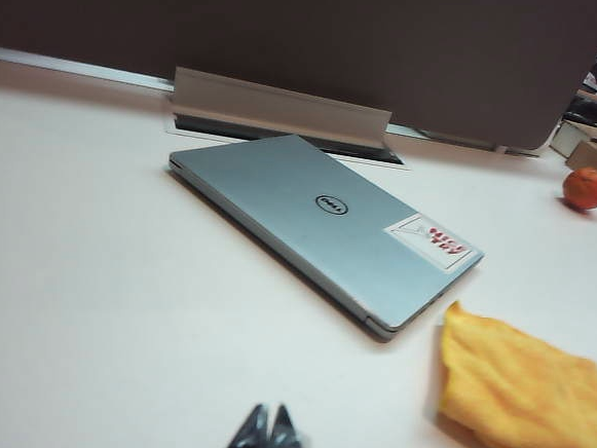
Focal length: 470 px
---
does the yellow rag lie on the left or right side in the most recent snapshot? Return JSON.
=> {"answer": "right"}
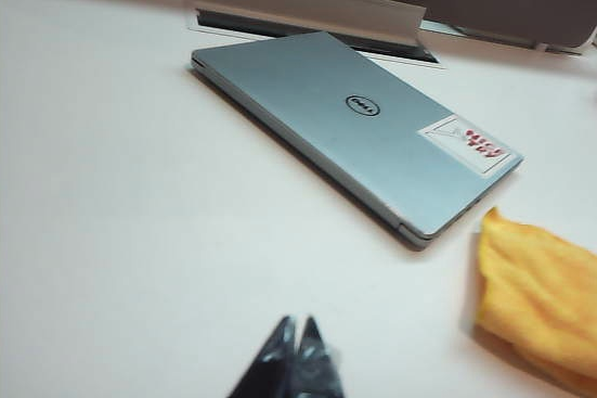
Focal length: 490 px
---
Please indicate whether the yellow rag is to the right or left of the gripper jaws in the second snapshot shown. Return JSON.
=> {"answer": "right"}
